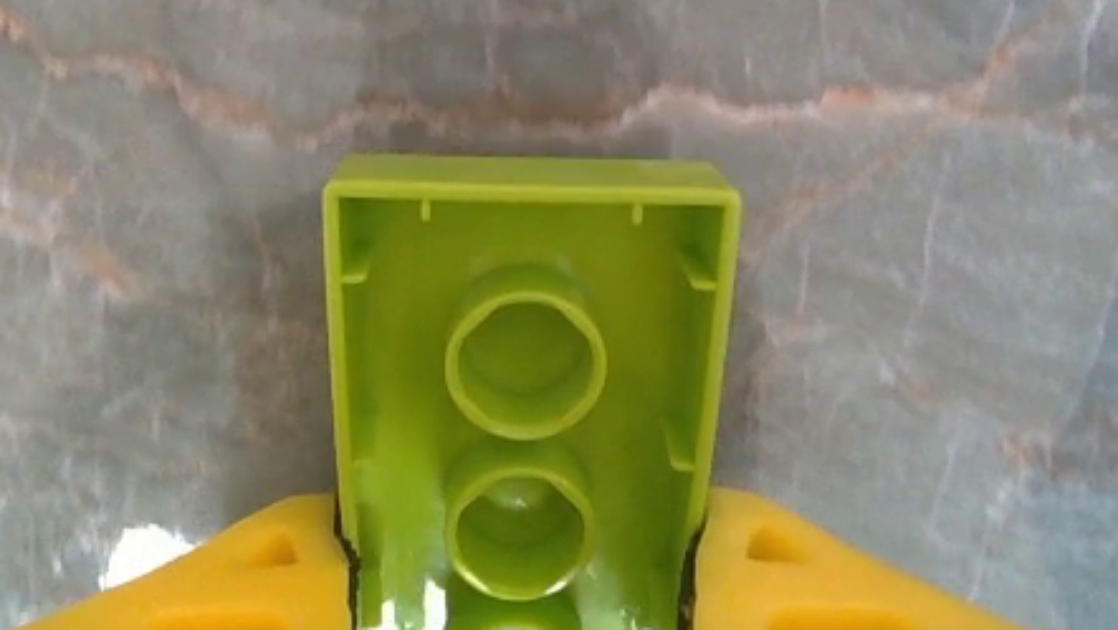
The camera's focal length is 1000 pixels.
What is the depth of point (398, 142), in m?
0.093
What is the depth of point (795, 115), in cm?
9.3
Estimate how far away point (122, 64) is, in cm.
9.0
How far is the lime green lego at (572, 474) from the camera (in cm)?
8.4
